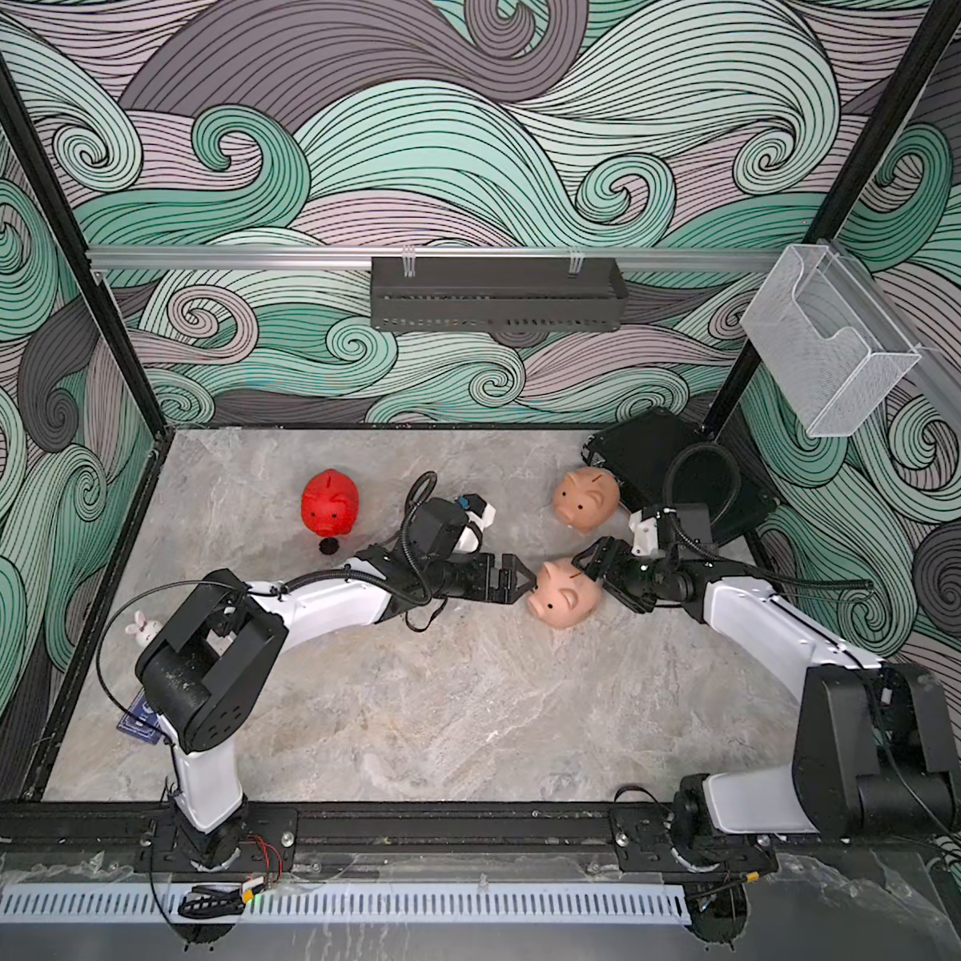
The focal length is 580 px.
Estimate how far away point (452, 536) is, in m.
0.717
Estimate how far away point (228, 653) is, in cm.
47.6
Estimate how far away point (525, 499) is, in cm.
112.8
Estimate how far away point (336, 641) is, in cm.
93.1
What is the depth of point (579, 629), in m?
0.941
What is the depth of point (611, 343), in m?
1.129
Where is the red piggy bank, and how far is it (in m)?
(331, 506), 1.003 m
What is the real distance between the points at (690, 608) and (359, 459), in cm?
69.9
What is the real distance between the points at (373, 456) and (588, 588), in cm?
50.9
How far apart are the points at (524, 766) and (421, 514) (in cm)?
40.3
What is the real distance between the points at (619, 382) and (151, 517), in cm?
96.0
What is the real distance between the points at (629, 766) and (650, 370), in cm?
74.0
